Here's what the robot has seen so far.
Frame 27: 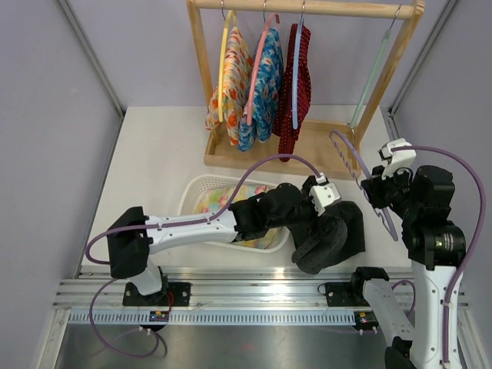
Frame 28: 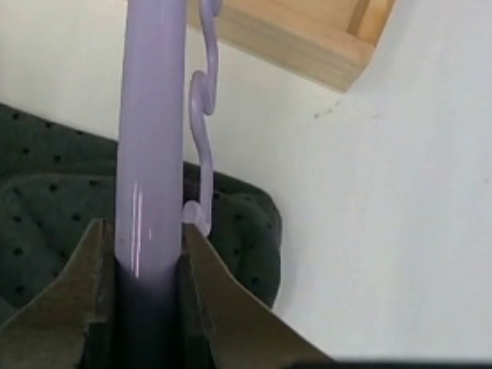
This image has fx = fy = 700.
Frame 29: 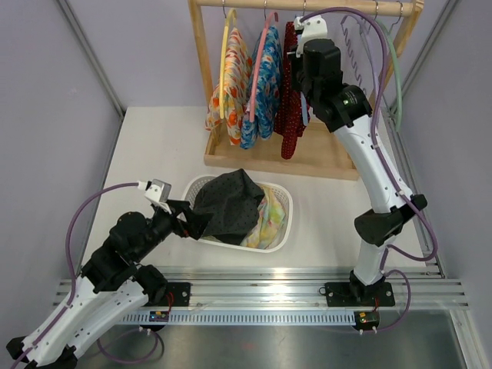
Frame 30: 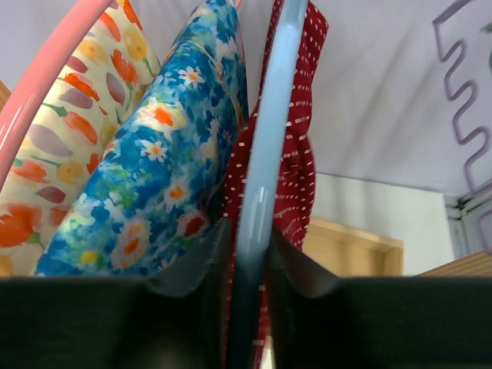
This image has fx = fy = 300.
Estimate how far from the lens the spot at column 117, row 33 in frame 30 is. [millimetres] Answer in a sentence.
The camera is 294 millimeters from the spot at column 117, row 33 in frame 30.
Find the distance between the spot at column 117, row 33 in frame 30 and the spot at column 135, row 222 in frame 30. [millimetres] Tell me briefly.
~207 millimeters
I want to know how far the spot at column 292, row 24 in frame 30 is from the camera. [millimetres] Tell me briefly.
Estimated at 124 millimeters.
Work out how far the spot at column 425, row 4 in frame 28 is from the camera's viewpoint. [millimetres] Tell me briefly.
Estimated at 533 millimeters.
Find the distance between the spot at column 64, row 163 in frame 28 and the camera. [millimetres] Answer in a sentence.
I'd say 430 millimeters.
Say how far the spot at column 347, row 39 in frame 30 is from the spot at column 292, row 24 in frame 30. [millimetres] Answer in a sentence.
I'd say 310 millimeters.
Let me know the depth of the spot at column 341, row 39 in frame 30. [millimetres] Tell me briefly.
Looks like 388 millimeters.
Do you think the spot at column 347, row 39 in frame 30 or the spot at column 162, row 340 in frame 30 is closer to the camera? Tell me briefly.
Closer: the spot at column 162, row 340 in frame 30
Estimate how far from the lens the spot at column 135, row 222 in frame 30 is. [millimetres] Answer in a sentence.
It's roughly 198 millimeters from the lens.
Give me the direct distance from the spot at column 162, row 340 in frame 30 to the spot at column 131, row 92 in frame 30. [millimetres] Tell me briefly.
Somewhere around 311 millimeters.
